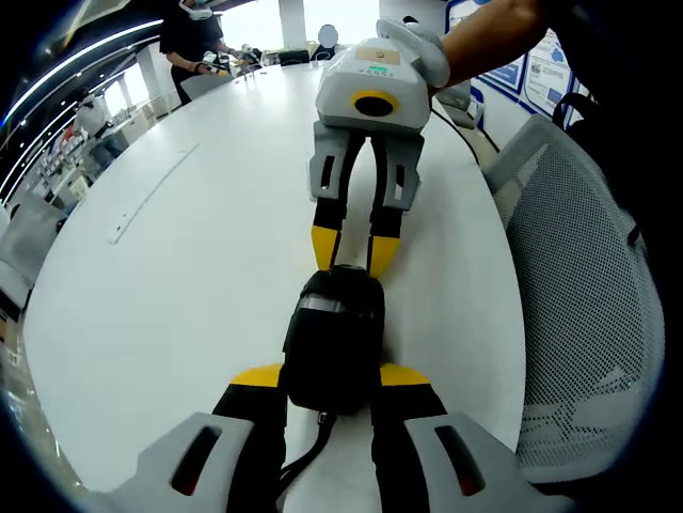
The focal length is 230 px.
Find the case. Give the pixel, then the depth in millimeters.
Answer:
(334,339), 92 millimeters

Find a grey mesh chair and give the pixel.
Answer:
(582, 322)

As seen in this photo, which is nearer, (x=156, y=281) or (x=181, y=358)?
(x=181, y=358)

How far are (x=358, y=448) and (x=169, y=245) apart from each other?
0.313 meters

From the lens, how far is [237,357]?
0.171m

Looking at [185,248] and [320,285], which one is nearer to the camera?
[320,285]

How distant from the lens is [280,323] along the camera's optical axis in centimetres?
18.9

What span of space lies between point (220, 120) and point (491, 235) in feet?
2.316

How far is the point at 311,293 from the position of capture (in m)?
0.101

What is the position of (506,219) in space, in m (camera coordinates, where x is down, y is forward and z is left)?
(-0.065, 0.275, -0.263)

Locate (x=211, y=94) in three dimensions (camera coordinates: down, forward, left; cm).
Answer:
(-88.8, 81.6, 67.1)

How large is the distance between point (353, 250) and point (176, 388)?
0.228 metres

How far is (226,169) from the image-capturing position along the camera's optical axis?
0.327m

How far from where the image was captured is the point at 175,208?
0.926 ft

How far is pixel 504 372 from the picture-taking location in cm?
15.2

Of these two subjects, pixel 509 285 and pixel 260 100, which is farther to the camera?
pixel 260 100

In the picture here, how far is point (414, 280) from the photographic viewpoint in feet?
0.680

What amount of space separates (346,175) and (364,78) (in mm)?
84

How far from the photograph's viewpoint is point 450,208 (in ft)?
0.846
